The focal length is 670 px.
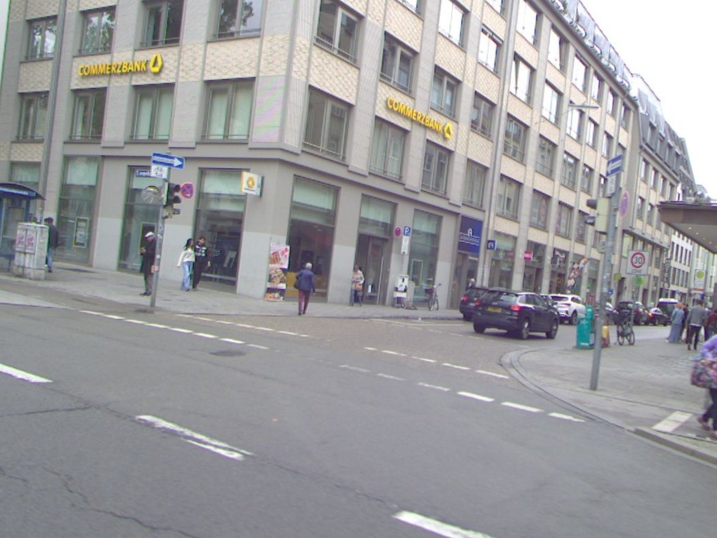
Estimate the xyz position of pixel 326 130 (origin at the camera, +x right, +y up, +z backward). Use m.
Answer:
(-1.12, 4.94, -25.26)

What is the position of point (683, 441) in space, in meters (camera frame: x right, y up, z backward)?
(3.82, -1.96, -7.55)

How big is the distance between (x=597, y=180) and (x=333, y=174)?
31.9 metres

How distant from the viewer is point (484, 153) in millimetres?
35229

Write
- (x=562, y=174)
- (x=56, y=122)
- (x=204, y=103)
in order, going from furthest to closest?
(x=562, y=174)
(x=56, y=122)
(x=204, y=103)

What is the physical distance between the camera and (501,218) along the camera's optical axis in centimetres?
3763

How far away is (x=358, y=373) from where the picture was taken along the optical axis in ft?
33.6

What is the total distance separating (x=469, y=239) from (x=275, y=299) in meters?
14.2

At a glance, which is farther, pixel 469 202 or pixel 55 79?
pixel 469 202

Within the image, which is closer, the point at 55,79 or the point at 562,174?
the point at 55,79

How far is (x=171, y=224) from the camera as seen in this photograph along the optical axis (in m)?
26.8

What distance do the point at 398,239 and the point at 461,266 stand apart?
6501 mm

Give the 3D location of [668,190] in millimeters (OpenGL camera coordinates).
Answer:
(32913, 8042, -68406)

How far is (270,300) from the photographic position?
23.7 m

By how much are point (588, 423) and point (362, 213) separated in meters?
20.4

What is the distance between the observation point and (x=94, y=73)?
97.8 feet

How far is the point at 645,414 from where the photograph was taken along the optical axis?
364 inches

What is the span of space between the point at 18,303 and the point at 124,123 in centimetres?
1521

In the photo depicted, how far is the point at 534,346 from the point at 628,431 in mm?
10785

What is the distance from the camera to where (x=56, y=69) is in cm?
3148

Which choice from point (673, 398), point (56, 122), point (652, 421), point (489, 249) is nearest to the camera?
point (652, 421)

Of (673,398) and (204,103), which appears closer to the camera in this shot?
(673,398)

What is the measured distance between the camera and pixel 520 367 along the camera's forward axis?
1303 cm
